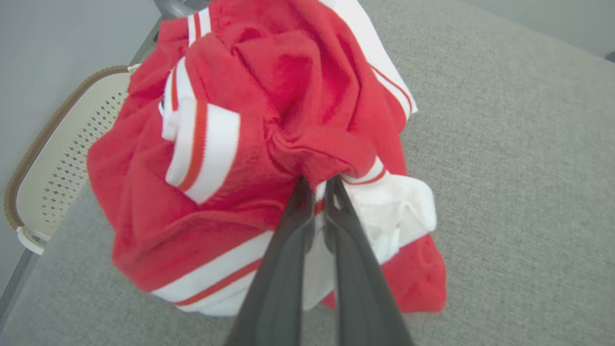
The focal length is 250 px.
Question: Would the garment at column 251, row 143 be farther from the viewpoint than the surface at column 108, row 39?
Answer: No.

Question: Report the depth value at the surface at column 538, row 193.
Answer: Approximately 15.4cm.

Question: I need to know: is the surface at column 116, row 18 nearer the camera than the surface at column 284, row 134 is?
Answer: No.

